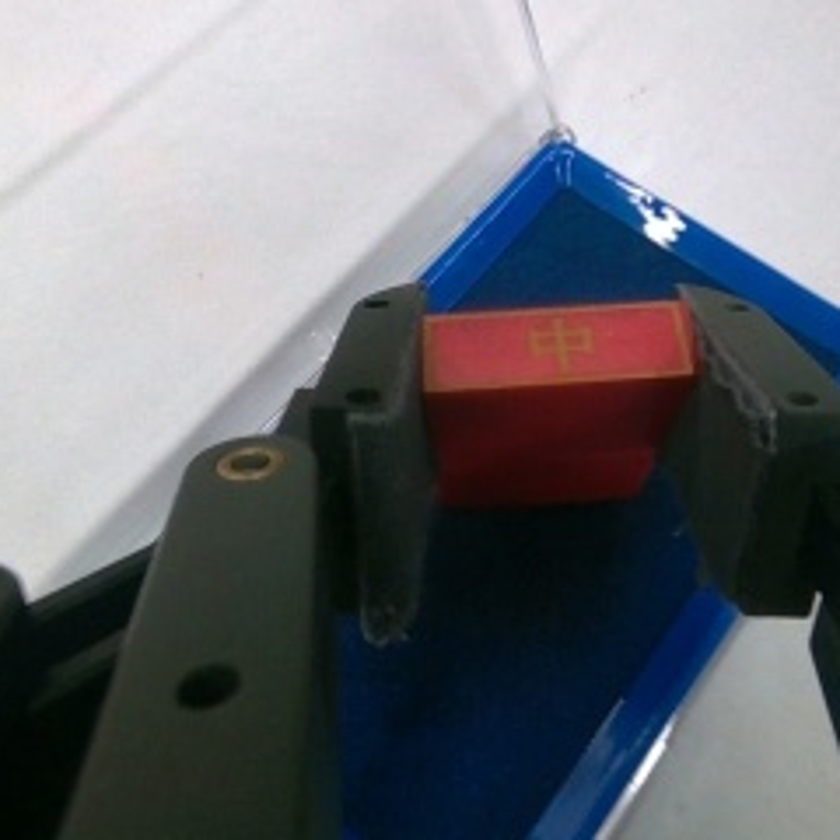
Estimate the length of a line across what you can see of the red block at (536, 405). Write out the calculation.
Real span ~ 3.1 cm
Opposite edges: (429, 412), (687, 397)
Span in pixels = sqrt((687 - 429)**2 + (412 - 397)**2) = 258 px
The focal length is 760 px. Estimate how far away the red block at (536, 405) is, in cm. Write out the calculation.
Distance = focal length * real span / span in pixels = 760 * 3.1 / 258 = 9.1 cm
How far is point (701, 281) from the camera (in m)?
0.15
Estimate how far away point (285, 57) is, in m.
0.19
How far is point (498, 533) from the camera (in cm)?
13.0
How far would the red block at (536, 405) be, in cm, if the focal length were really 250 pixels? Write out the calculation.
Distance = focal length * real span / span in pixels = 250 * 3.1 / 258 = 3.0 cm
